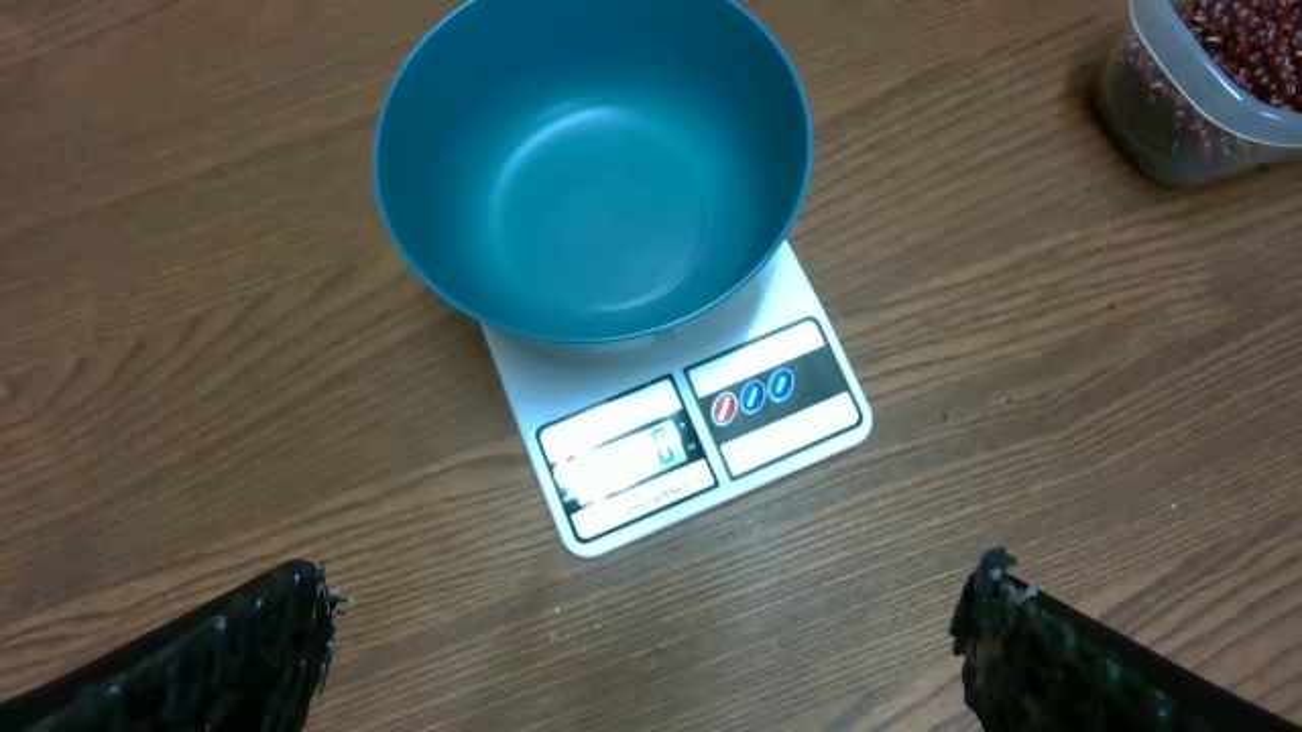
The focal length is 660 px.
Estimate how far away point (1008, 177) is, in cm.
35.3
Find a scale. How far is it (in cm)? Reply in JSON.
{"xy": [684, 415], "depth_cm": 30.0}
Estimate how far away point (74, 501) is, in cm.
31.7
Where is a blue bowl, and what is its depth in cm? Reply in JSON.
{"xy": [595, 139], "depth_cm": 31.6}
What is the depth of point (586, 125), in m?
0.32
